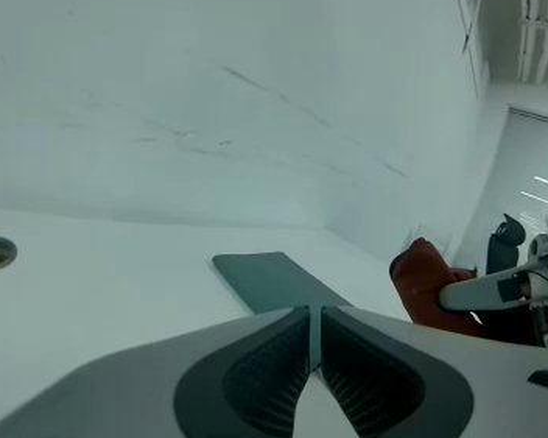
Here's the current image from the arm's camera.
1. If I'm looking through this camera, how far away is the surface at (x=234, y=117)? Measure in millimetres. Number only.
467
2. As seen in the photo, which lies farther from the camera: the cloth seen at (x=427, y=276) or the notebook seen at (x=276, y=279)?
notebook
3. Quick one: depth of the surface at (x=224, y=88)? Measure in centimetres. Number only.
42.7
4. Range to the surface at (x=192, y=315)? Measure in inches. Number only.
10.7
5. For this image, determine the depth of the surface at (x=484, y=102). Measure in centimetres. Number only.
189.0
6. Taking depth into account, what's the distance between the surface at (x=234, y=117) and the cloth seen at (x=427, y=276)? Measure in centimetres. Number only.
44.6
